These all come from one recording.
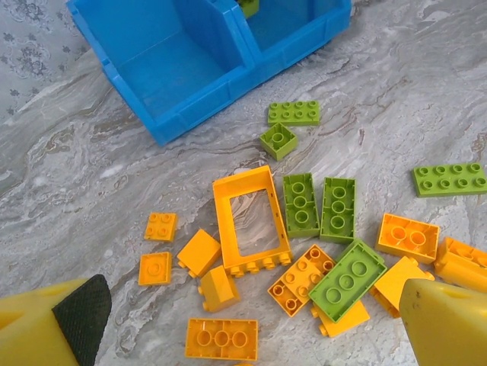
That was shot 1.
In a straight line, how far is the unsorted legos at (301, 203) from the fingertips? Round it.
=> 0.23 m
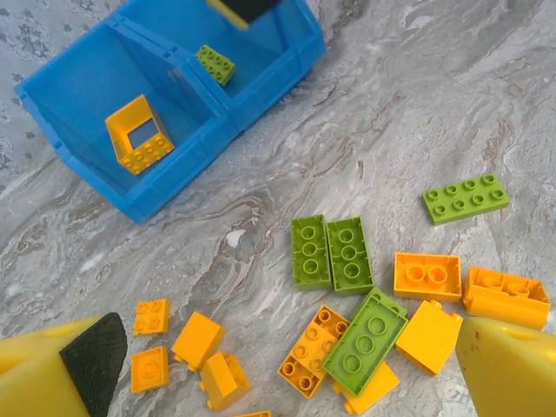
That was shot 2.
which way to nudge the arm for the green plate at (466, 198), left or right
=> right
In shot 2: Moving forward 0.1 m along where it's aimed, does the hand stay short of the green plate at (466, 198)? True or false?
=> true
